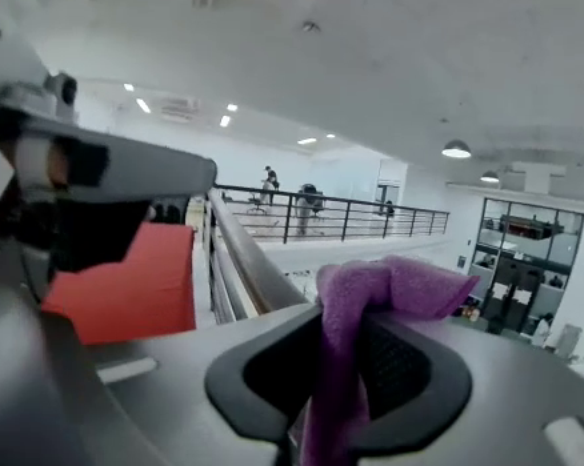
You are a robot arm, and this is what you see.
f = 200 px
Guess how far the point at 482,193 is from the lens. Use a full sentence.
The range from the camera to the point at 482,193 is 4.70m.
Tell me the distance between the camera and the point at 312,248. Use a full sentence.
The point at 312,248 has a depth from the camera of 3.36m.
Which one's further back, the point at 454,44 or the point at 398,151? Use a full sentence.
Depth comparison of the point at 454,44 and the point at 398,151: the farther is the point at 398,151.
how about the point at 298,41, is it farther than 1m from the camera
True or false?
true
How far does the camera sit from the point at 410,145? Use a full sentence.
The camera sees the point at 410,145 at a depth of 3.92m.
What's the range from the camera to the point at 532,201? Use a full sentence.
The point at 532,201 is at a depth of 3.33m.
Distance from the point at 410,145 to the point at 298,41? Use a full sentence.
The real-world distance between the point at 298,41 and the point at 410,145 is approximately 3.55m.
